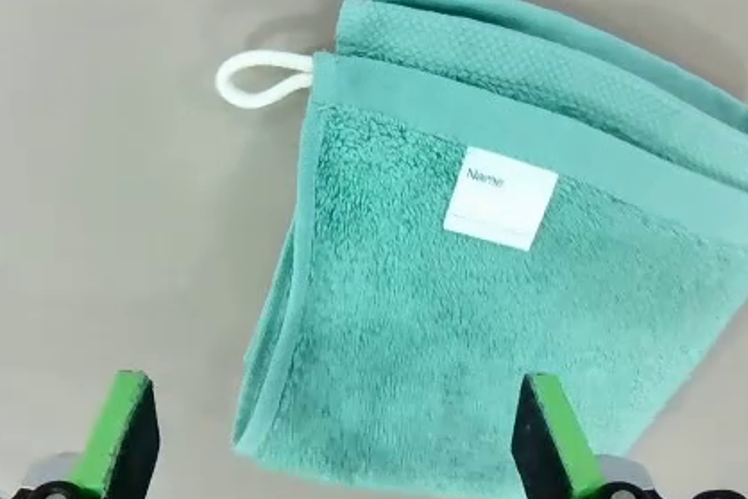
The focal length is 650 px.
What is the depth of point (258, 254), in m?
0.249
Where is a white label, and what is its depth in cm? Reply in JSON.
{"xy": [500, 197], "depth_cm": 19.9}
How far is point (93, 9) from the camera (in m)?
0.216
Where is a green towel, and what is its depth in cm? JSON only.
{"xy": [401, 335], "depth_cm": 22.4}
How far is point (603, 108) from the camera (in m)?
0.184
